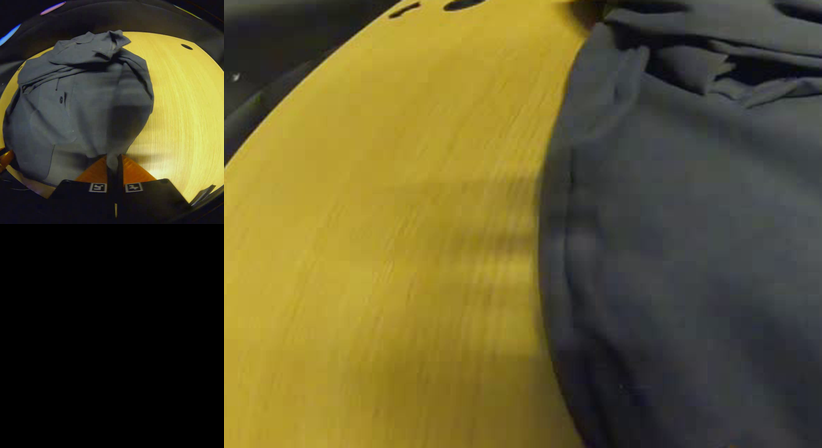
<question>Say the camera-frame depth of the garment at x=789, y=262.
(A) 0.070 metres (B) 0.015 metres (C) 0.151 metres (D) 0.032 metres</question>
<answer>C</answer>
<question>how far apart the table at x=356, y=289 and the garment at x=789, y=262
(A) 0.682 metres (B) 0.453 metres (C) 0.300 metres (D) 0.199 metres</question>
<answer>D</answer>
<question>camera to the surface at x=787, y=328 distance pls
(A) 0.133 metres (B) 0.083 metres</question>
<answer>A</answer>
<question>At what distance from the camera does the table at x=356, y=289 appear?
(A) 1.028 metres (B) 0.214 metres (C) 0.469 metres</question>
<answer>B</answer>
